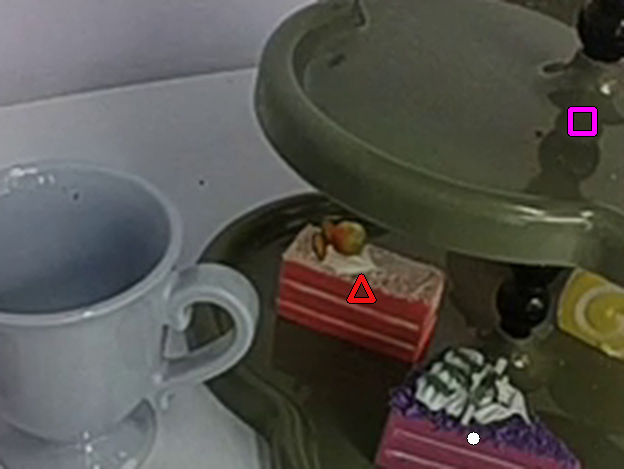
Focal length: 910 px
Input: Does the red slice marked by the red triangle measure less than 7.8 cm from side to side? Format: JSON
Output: {"answer": true}
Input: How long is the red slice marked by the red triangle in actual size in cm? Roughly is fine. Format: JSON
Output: {"answer_cm": 7}
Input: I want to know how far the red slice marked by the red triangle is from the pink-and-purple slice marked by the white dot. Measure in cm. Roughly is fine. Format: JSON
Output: {"answer_cm": 8}
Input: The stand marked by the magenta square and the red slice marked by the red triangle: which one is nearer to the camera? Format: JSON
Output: {"answer": "stand"}
